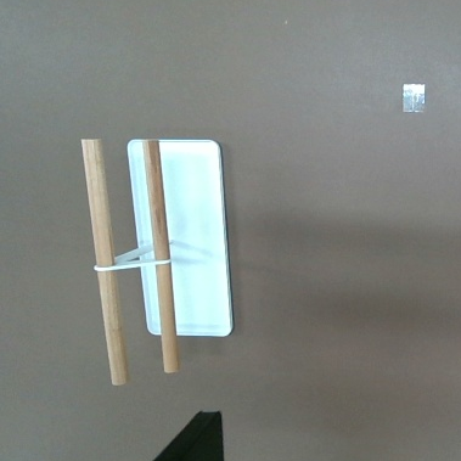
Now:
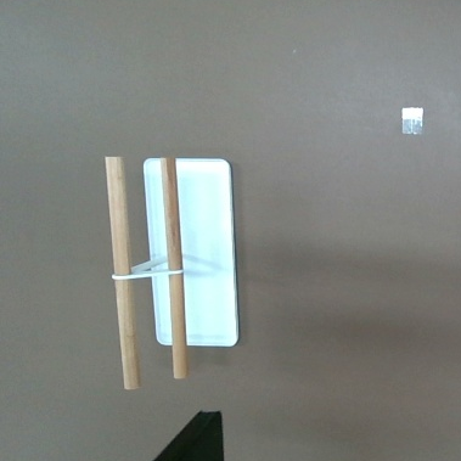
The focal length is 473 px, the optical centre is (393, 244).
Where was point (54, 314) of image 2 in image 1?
[40, 303]
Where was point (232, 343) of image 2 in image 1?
[226, 333]
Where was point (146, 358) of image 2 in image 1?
[135, 351]
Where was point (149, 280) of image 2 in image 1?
[135, 269]
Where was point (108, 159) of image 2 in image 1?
[85, 143]
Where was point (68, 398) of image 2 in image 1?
[59, 388]
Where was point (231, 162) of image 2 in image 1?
[221, 143]
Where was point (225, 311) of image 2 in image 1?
[218, 300]
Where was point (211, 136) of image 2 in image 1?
[198, 115]
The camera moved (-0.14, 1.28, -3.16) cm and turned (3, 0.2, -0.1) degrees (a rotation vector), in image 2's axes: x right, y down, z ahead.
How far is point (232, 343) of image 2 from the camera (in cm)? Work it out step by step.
Same point in image 1: (226, 333)
Lens distortion: small
Corrected for the turn = (226, 333) rotated by (-3, -0.2, 0.1) degrees = (222, 359)
Shift in y = 359 − 343 = 16 px
Pixels from centre = 359 − 244 = 115 px
Depth = (focal length × move down − pixels from centre × move ahead) / shift = (473 × 1.28 − 115 × (-3.16)) / 16 = (605.44 − (-363.4)) / 16 = 968.84 / 16 = 60.6 cm
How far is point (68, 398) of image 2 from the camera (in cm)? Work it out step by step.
Same point in image 1: (59, 388)
Lens distortion: small
Corrected for the turn = (59, 388) rotated by (-3, -0.2, 0.1) degrees = (50, 415)
Shift in x = 50 − 68 = -18 px
Pixels from centre = 50 − 393 = -343 px
Depth = (focal length × move right − pixels from centre × move ahead) / shift = (473 × (-0.14) − (-343) × (-3.16)) / (-18) = (-66.22 − 1083.88) / (-18) = -1150.1 / (-18) = 63.9 cm
